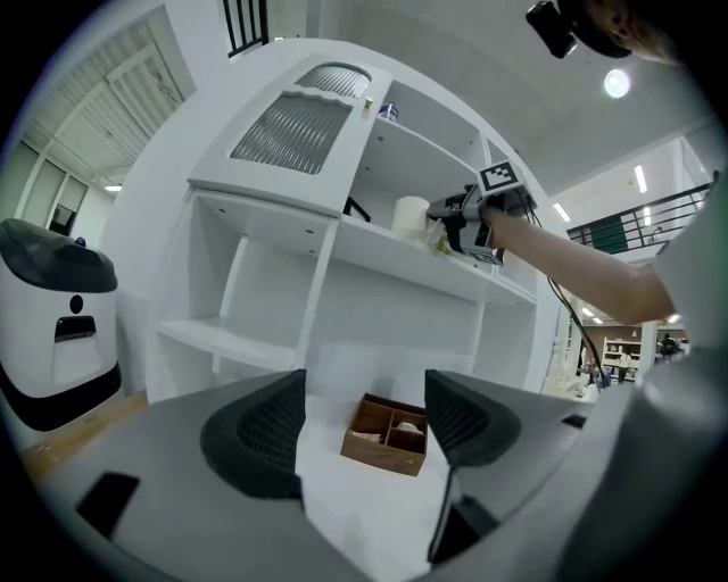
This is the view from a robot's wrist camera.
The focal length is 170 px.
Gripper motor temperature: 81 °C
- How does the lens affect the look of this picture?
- It is a wide fisheye view, with curved lines and dark corners.
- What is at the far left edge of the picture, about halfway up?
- A white and black robot-like machine
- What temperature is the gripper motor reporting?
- 81 °C
- From where this photo was taken, how far away is point (x=515, y=333) in millimetres? A rough figure will do.
- 505 mm
- Need depth of point (x=406, y=141) from the camera. Answer in millimetres. A rough figure will do.
- 366 mm
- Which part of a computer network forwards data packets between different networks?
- A router
- Tell me the distance from the viewpoint to the point at (x=410, y=215). Answer in millimetres. A rough figure will do.
- 344 mm
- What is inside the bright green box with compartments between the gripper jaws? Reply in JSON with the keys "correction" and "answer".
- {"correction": "The box is brown, not green.", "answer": "Some small pale items that are hard to identify."}
